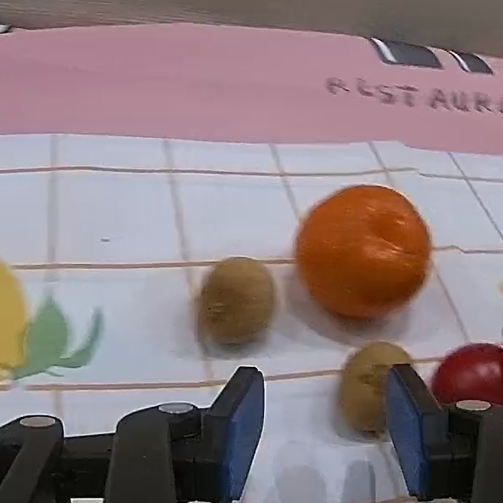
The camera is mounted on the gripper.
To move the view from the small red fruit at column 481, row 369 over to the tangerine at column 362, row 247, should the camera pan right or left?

Left

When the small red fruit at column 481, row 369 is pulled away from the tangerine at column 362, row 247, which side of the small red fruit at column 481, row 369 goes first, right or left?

Right

